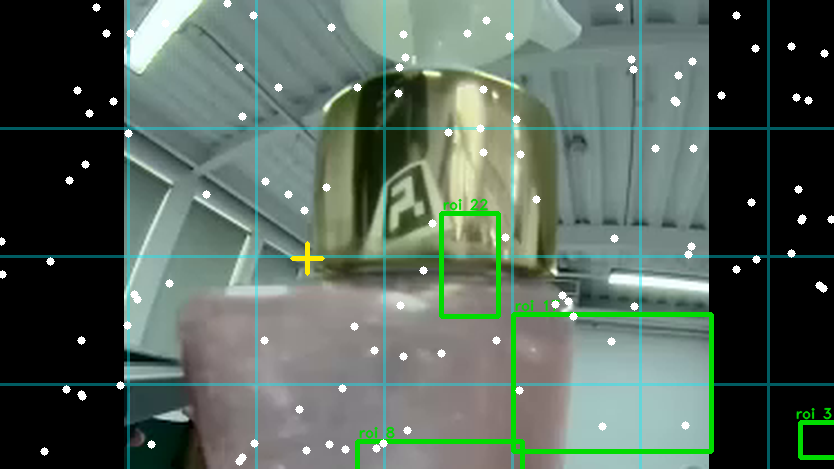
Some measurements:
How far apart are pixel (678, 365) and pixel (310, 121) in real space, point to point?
Just about 4.03 m.
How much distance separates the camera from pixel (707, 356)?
Around 2.70 m.
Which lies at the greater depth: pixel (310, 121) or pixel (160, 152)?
Looks like pixel (160, 152).
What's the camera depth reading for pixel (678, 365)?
Estimated at 2.81 m.
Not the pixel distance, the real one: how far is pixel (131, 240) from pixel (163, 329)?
The distance is about 0.89 m.
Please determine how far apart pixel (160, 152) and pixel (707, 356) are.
Around 5.76 m, point to point.
